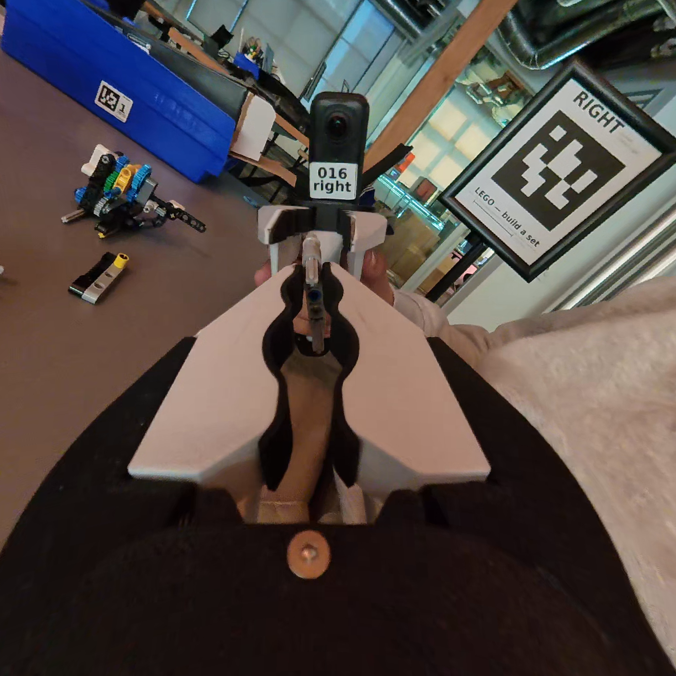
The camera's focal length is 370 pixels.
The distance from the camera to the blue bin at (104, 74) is 0.398 m.
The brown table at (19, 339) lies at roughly 0.173 m from the camera.
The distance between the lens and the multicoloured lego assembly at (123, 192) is 0.269 m.
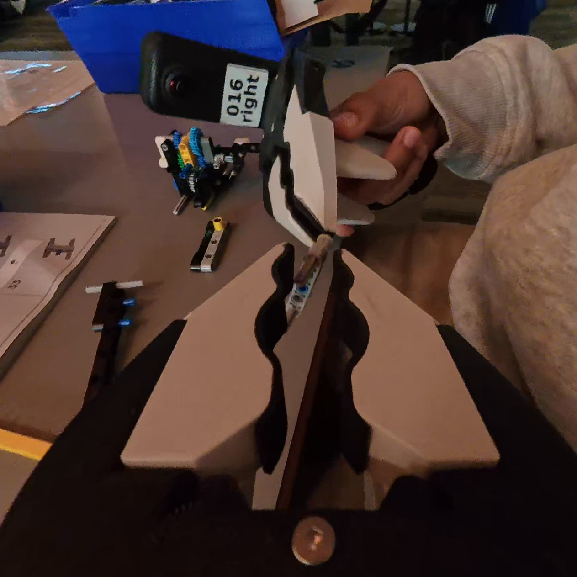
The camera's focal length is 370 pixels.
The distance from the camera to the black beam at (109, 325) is 0.245 m.
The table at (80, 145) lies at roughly 0.455 m from the camera.
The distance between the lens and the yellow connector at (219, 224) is 0.299 m.
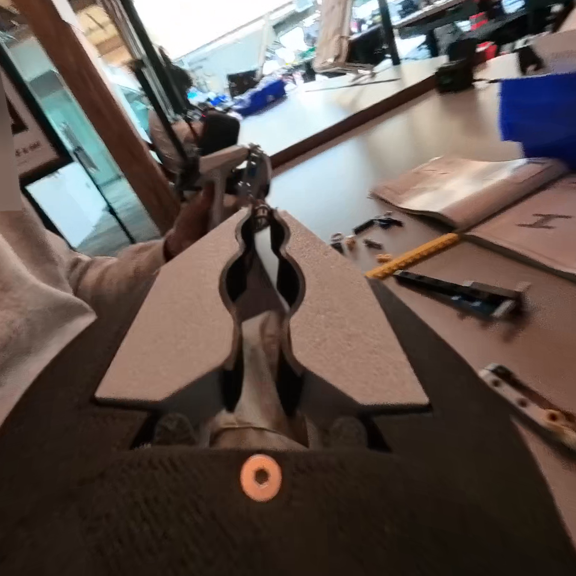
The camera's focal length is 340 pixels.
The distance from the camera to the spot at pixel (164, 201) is 1.922 m.
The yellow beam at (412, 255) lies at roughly 0.344 m from the camera.
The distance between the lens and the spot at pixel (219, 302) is 0.086 m.
